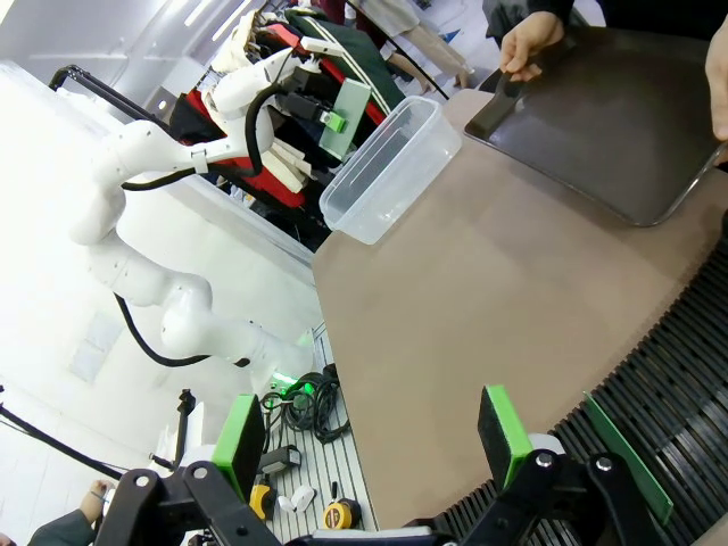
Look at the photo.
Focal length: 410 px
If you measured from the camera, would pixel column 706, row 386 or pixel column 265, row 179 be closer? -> Pixel column 706, row 386.
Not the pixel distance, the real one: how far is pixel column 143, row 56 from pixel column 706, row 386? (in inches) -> 198.5 inches.
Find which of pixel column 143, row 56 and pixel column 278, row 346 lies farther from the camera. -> Pixel column 143, row 56.
